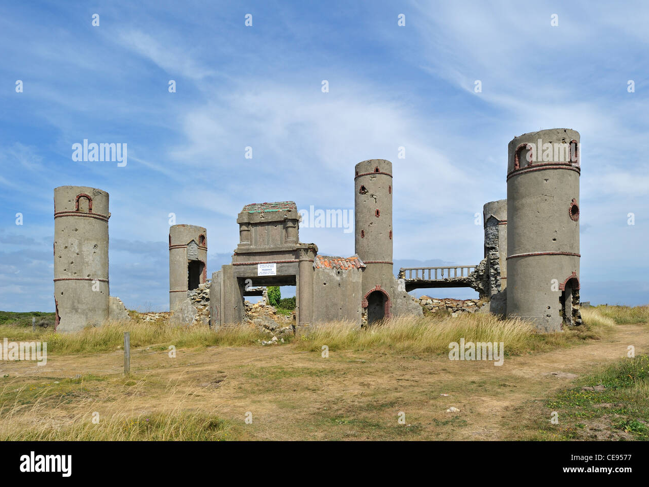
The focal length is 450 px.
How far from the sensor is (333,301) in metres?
18.7

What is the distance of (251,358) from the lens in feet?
44.3

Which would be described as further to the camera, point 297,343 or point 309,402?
point 297,343

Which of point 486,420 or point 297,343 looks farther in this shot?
point 297,343

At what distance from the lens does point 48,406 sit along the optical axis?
7.90 metres

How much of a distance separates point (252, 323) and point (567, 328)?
40.2 ft

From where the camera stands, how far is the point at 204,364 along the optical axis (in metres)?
12.8

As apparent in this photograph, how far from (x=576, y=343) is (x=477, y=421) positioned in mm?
10381

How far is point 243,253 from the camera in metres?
18.4

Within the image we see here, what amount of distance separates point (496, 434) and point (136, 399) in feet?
20.7

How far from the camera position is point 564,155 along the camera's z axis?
1691cm

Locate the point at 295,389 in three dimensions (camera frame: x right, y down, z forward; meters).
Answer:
(-0.61, 3.10, 9.63)

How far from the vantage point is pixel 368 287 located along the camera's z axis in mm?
21900

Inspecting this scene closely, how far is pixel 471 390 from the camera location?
9.16 meters

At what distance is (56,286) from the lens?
2047cm

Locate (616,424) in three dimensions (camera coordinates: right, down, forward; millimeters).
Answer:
(4069, 2522, 6293)

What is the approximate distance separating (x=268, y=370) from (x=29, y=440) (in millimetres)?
6468

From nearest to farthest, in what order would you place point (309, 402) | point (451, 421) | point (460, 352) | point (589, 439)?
point (589, 439) < point (451, 421) < point (309, 402) < point (460, 352)

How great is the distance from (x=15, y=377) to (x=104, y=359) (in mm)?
3502

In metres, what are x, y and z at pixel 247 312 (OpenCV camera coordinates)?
(-4.16, 3.73, 24.50)

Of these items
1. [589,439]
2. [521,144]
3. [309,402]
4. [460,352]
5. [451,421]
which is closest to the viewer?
[589,439]

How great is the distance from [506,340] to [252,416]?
30.6 feet

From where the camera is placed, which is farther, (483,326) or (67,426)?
(483,326)
